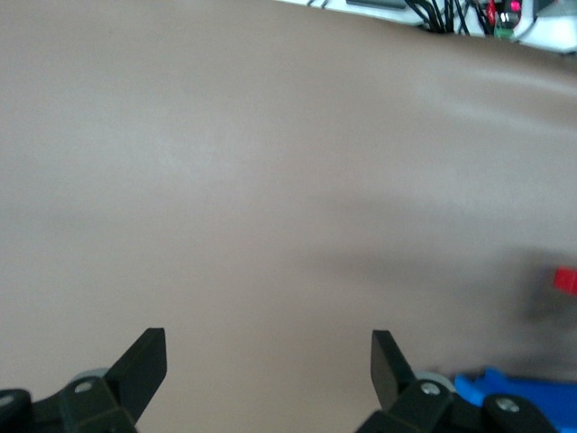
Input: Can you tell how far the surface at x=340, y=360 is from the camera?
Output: Its depth is about 0.597 m.
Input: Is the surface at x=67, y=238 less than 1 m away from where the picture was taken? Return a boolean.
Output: True
